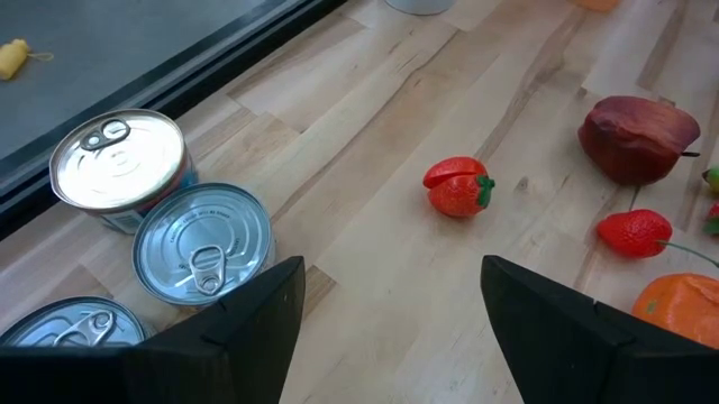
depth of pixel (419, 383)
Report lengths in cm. approx. 22.6 cm
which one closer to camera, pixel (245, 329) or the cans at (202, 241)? pixel (245, 329)
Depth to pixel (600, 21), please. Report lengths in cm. approx. 43.5 cm
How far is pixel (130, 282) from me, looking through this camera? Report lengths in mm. approx. 247 mm
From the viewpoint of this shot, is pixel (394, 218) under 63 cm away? yes
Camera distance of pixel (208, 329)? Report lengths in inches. approx. 2.5 in
